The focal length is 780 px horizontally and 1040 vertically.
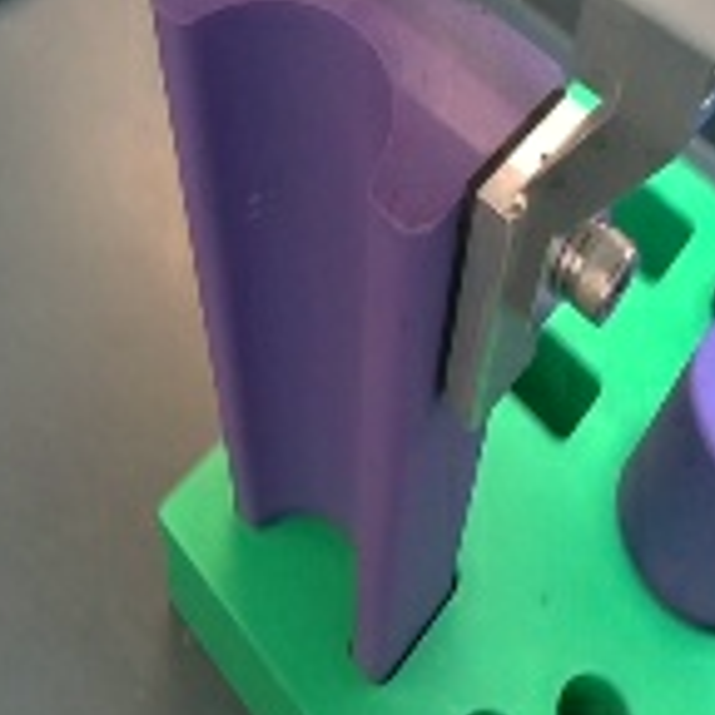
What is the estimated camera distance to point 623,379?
10.55 inches

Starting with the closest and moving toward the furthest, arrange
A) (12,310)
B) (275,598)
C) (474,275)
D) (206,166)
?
1. (474,275)
2. (206,166)
3. (275,598)
4. (12,310)

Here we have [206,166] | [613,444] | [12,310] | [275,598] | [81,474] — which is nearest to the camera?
[206,166]

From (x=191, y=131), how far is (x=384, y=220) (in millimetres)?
52

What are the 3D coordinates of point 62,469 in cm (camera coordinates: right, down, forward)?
(-10.9, 3.1, 28.0)

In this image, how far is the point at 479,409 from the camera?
0.426 ft

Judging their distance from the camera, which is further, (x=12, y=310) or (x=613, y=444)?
(x=12, y=310)

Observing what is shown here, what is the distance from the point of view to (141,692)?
24.8 centimetres

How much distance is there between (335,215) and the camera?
150 millimetres

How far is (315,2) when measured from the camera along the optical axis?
12.5cm

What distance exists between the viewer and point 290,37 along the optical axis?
0.424 ft

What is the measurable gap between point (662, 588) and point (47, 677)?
0.194 m

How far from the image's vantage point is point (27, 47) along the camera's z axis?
0.377 m

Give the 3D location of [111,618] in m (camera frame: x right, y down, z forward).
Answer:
(-0.084, 0.067, 0.258)

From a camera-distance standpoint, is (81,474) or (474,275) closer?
(474,275)

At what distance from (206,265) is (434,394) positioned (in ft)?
0.186

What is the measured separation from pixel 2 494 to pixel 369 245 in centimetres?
21.5

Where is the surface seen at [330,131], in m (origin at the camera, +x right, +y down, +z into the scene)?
(-0.005, -0.030, 0.137)

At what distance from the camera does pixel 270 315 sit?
172mm

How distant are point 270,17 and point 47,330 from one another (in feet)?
0.700

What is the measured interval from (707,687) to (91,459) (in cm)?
21.1

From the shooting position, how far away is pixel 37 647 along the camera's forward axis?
25.0 cm

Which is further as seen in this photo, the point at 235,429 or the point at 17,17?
the point at 17,17
